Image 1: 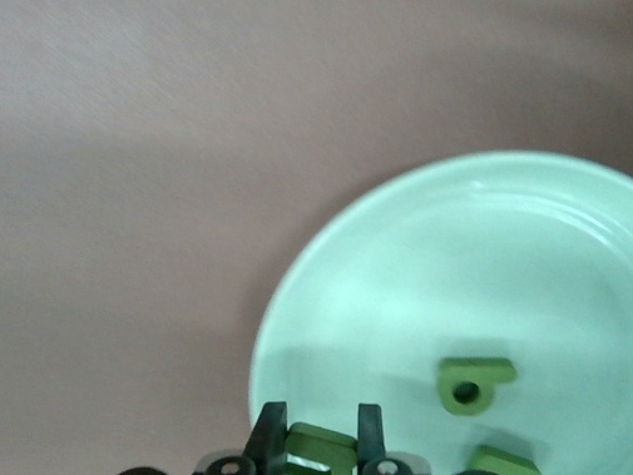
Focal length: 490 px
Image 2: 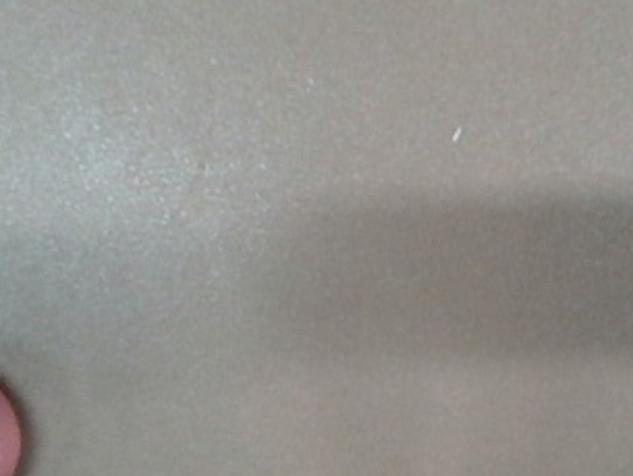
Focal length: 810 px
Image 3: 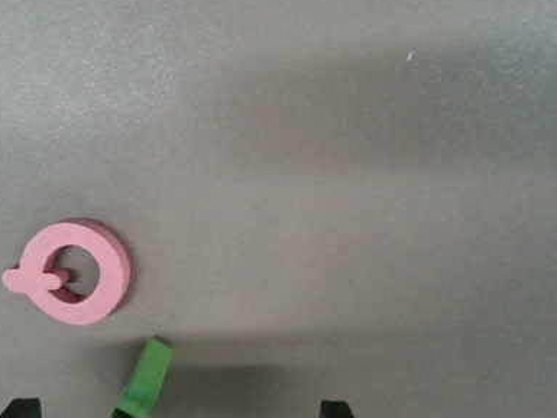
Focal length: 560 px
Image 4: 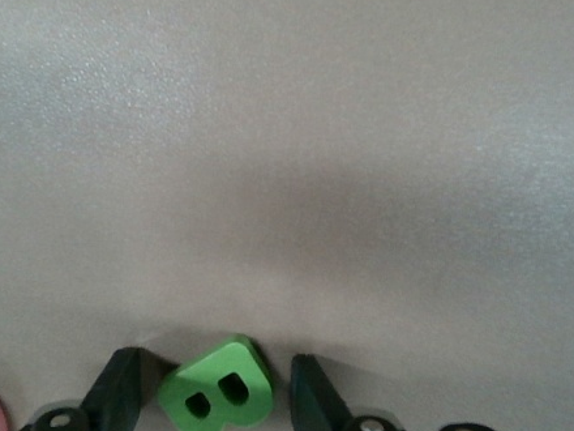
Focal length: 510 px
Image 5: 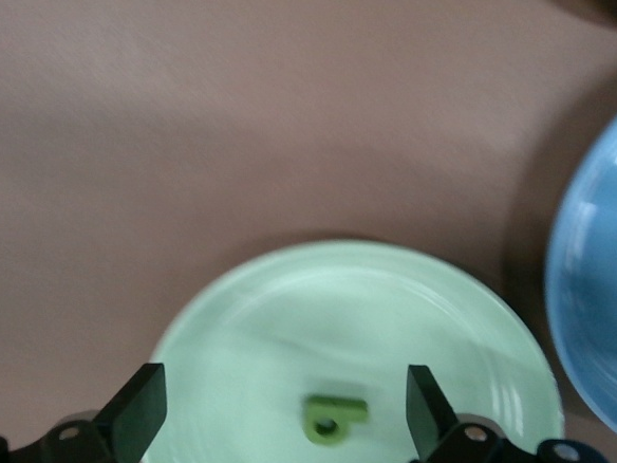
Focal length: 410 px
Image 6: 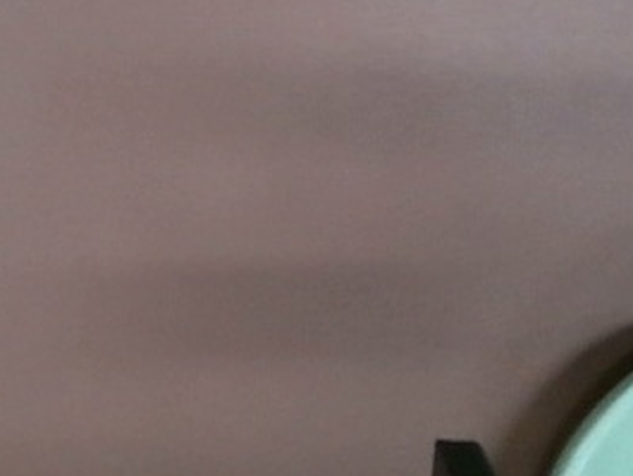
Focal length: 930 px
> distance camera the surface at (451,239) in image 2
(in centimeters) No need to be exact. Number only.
15
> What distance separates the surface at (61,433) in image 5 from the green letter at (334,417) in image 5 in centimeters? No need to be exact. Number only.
13
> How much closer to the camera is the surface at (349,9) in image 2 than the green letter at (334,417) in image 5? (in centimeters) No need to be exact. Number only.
5
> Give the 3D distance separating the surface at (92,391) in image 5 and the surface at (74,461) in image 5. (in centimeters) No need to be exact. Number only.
15
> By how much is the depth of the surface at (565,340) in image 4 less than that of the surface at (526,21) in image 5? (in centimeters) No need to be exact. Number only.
3
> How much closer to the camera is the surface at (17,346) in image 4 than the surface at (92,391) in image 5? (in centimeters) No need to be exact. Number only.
7
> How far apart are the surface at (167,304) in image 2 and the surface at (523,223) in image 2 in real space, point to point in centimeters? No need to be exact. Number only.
7
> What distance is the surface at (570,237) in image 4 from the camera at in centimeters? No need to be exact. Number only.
15
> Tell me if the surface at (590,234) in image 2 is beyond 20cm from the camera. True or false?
False.
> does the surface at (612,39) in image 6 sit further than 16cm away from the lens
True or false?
True.
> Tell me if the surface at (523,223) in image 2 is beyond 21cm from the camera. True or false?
False.
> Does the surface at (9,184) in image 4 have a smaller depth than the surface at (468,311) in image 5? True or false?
True.
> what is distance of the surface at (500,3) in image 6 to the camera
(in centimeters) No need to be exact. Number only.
36
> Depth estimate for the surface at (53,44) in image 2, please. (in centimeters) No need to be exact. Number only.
16
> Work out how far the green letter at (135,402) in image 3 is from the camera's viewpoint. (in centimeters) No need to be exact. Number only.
15
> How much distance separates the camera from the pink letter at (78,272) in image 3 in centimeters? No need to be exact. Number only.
17
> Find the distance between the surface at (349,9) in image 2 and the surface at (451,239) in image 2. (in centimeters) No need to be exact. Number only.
4
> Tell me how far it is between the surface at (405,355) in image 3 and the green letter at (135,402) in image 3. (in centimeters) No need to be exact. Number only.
8
